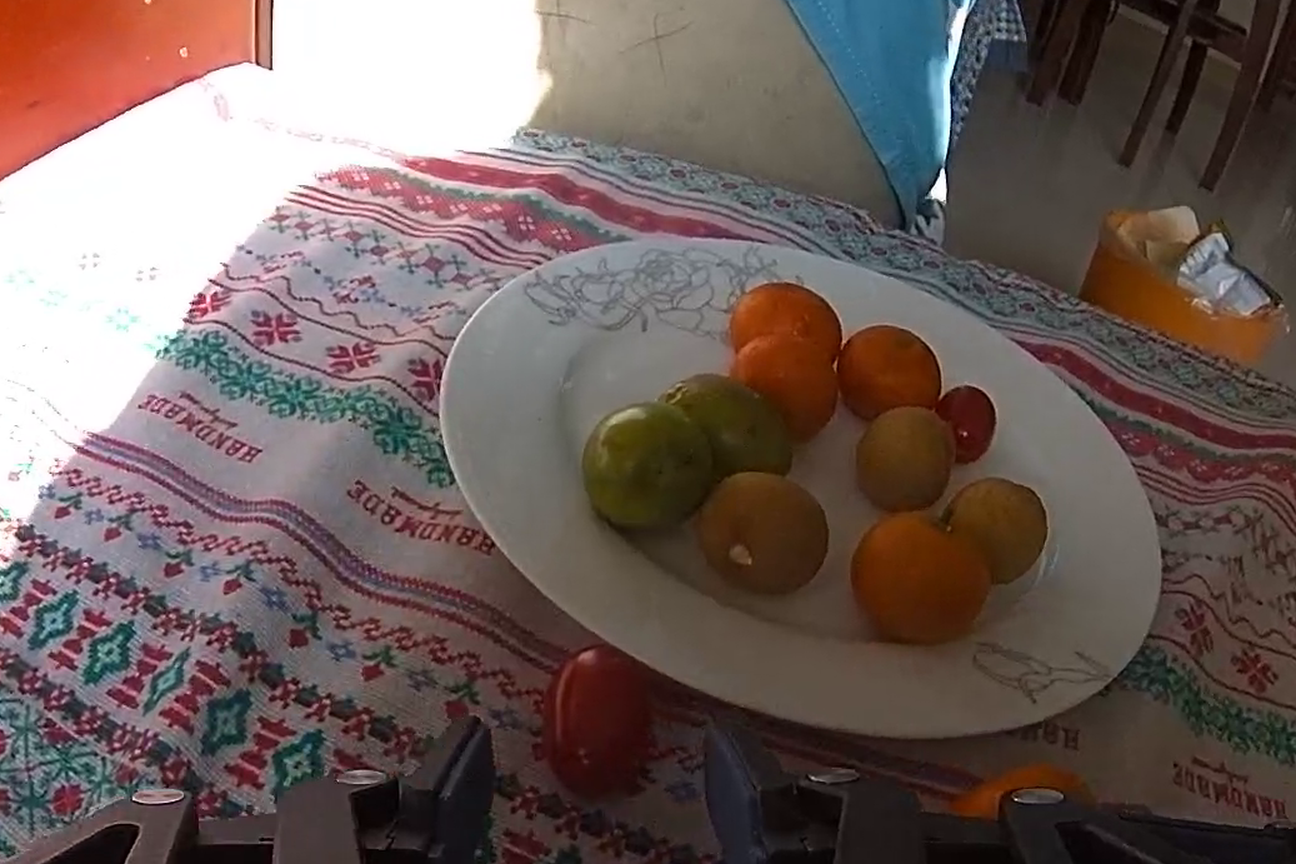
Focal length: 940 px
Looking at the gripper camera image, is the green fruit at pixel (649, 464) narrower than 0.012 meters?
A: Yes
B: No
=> B
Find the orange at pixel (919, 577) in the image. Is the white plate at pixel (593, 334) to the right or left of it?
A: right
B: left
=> B
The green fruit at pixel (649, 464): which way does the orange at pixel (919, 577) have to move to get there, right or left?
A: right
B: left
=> B
